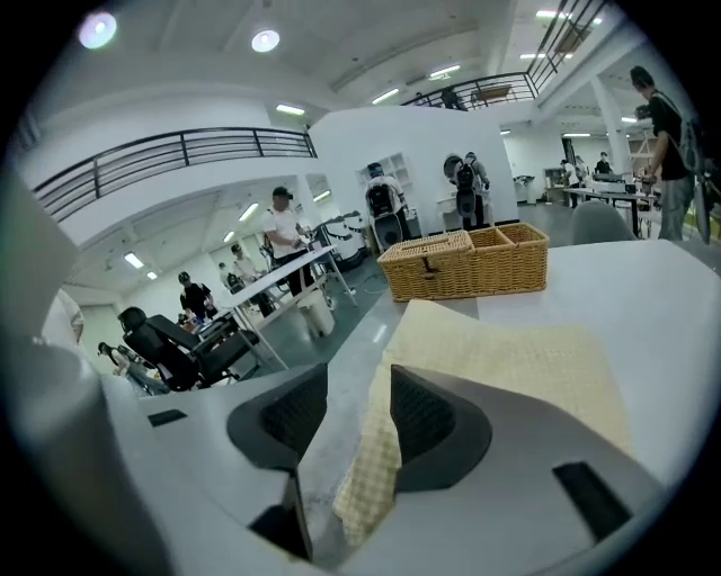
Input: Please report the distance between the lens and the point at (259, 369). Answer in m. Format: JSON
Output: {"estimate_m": 1.51}
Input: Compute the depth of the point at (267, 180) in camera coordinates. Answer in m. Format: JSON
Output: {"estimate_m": 2.89}
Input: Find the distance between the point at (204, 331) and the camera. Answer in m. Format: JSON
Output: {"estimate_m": 1.11}
